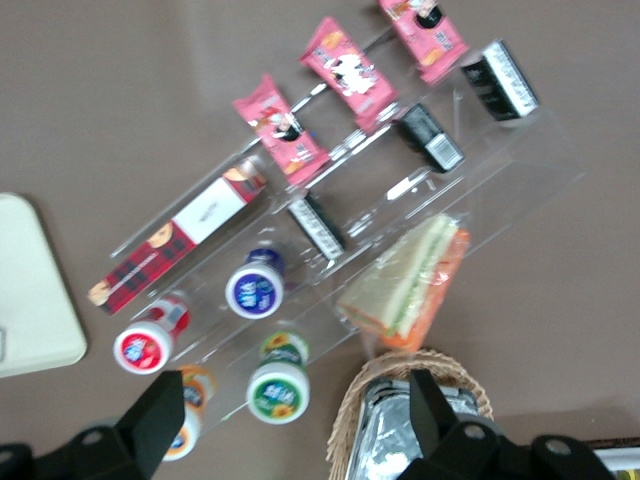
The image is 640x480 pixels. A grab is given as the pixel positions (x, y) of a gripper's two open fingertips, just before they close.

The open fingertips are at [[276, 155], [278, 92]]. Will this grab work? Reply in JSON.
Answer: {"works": false, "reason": "too_narrow"}

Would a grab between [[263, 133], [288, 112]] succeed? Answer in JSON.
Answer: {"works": false, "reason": "too_narrow"}

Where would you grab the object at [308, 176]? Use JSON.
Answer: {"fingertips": [[264, 154], [308, 118]]}

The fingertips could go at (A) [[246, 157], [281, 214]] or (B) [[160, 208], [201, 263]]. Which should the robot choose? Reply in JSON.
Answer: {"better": "B", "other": "off_balance"}

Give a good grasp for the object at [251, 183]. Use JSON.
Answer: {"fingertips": [[161, 218], [197, 257]]}

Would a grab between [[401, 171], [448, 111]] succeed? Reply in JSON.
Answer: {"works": true}

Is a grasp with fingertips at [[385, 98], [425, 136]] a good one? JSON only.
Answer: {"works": false, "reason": "finger_hits_object"}

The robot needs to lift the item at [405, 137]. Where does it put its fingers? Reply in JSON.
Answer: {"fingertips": [[403, 156], [442, 122]]}

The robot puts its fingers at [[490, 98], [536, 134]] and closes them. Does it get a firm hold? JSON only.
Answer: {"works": false, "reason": "finger_hits_object"}

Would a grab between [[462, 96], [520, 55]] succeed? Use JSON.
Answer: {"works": true}

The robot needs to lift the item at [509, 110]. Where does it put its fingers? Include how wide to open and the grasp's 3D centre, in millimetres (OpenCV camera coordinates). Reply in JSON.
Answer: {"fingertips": [[469, 110], [529, 64]], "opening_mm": 73, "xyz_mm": [179, -156, 391]}

